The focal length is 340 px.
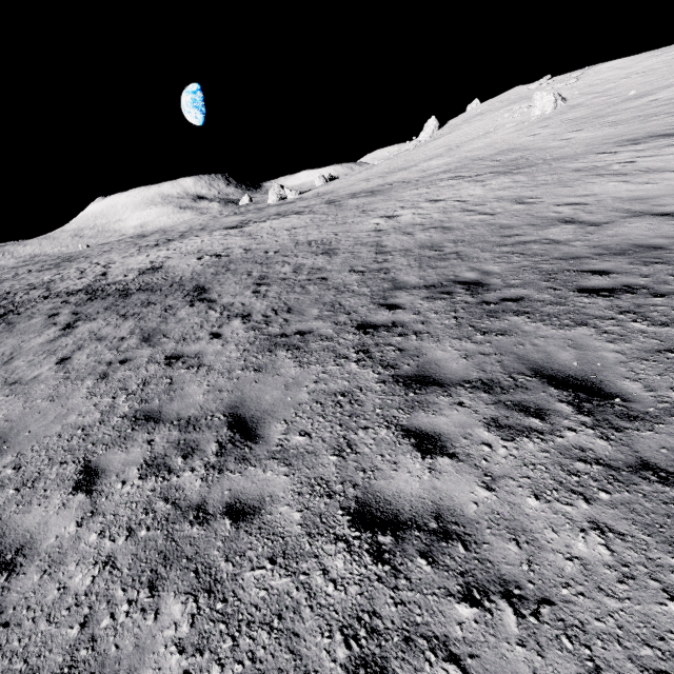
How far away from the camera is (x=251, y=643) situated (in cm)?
228

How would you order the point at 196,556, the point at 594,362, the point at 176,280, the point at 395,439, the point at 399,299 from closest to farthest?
the point at 196,556 → the point at 395,439 → the point at 594,362 → the point at 399,299 → the point at 176,280

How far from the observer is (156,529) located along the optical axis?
328 cm

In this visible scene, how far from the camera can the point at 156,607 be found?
2623mm

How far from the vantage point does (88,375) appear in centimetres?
720

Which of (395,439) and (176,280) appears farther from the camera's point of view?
(176,280)

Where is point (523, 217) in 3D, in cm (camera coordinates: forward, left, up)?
(1203, -667, 427)

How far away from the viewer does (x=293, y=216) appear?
29.2m

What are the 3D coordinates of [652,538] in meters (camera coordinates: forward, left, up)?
(2.38, -2.22, -1.42)

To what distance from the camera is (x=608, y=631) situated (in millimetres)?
1990

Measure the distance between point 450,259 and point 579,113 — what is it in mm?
35953

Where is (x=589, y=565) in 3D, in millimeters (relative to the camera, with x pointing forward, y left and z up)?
(2309, -1728, -1562)

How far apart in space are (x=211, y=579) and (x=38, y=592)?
1.61 m

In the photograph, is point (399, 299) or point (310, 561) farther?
point (399, 299)

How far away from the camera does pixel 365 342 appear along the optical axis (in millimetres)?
6012

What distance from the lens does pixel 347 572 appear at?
2.58 m

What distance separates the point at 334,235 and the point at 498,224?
25.8ft

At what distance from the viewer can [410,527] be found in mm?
2799

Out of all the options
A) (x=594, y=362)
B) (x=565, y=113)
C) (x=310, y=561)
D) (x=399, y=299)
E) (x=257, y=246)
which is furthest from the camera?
(x=565, y=113)

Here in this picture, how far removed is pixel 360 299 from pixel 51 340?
970 cm

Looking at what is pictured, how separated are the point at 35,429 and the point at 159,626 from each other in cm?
481

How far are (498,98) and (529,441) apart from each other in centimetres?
6905

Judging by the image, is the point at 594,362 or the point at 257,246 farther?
the point at 257,246
